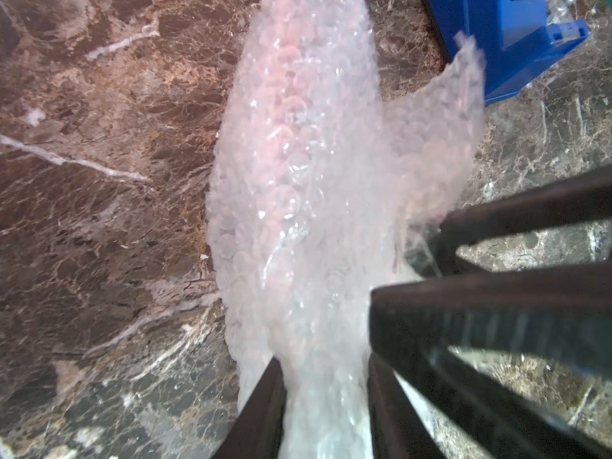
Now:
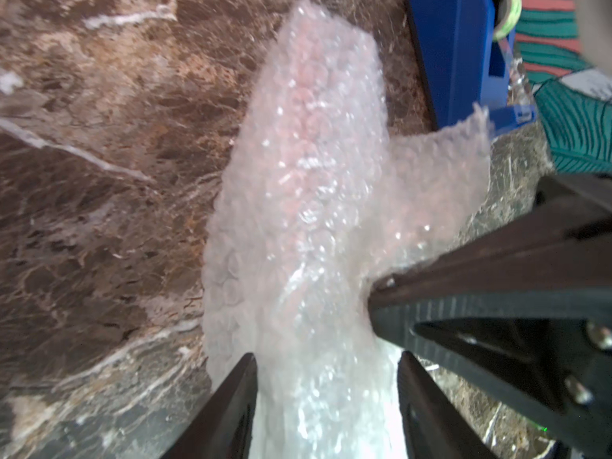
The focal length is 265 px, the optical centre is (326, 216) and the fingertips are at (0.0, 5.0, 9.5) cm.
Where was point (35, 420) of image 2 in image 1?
[72, 380]
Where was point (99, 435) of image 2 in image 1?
[120, 396]
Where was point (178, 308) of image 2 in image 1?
[179, 290]
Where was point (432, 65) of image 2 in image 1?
[442, 9]
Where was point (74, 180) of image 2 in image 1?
[87, 187]
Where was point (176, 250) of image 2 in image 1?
[173, 239]
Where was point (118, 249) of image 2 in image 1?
[125, 241]
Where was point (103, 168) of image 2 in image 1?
[108, 174]
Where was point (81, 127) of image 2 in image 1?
[89, 142]
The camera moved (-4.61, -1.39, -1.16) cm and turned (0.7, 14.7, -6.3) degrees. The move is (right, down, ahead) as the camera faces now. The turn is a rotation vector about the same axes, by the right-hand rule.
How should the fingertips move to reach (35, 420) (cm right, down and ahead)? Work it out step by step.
Match in image 1: (72, 380)
Lens distortion: small
Corrected for the turn = (72, 380) rotated by (-0.7, -14.7, 6.3) degrees = (-138, 406)
Disparity in x = -138 - 35 = -173 px
Pixels from centre = -138 - 326 = -464 px
Depth = (focal length * move right - pixels from centre * move ahead) / disparity = (265 * (-4.61) - (-464) * (-1.16)) / (-173) = (-1221.65 - 538.24) / (-173) = -1759.89 / (-173) = 10.2 cm
Right of the camera ≈ -11.3 cm
Down from the camera ≈ 7.4 cm
Offset = (right, down, depth) - fingertips = (-11.3, 7.4, 10.2) - (0.0, 5.0, 9.5) = (-11.3, 2.4, 0.7) cm
Between the fingers? no
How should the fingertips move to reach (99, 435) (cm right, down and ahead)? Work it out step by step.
Match in image 1: (120, 396)
Lens distortion: small
Corrected for the turn = (120, 396) rotated by (-0.7, -14.7, 6.3) degrees = (-52, 423)
Disparity in x = -52 - 99 = -151 px
Pixels from centre = -52 - 326 = -378 px
Depth = (focal length * move right - pixels from centre * move ahead) / disparity = (265 * (-4.61) - (-378) * (-1.16)) / (-151) = (-1221.65 - 438.48) / (-151) = -1660.13 / (-151) = 11.0 cm
Right of the camera ≈ -9.5 cm
Down from the camera ≈ 8.6 cm
Offset = (right, down, depth) - fingertips = (-9.5, 8.6, 11.0) - (0.0, 5.0, 9.5) = (-9.5, 3.6, 1.5) cm
Between the fingers? no
